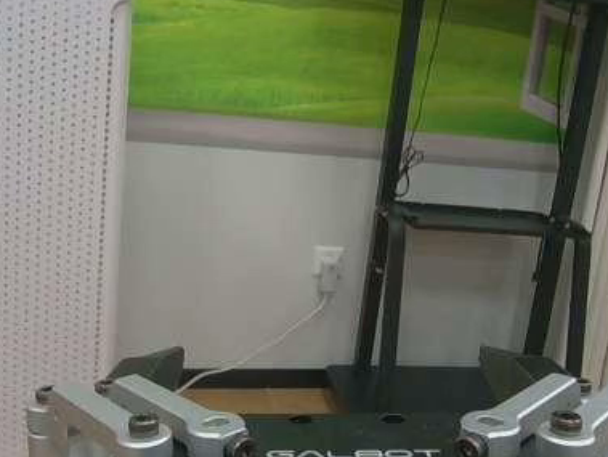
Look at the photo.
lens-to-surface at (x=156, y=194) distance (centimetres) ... 162
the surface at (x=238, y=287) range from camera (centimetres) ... 173
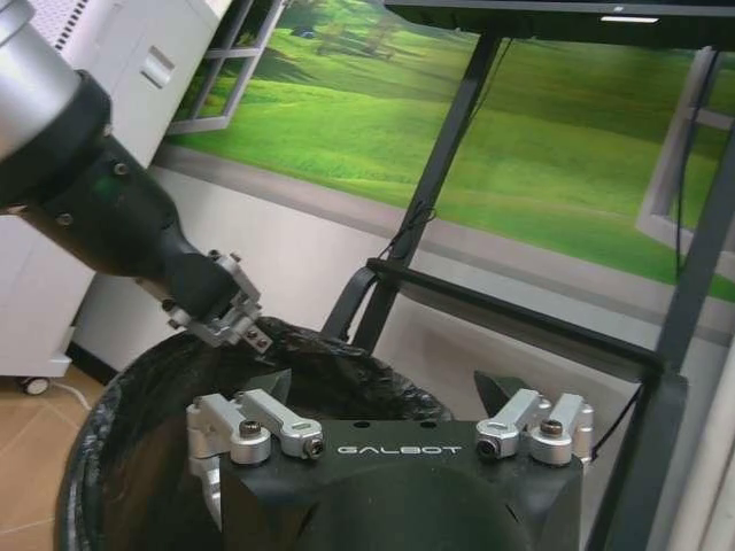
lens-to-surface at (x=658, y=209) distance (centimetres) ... 90
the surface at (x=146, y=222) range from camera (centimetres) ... 19
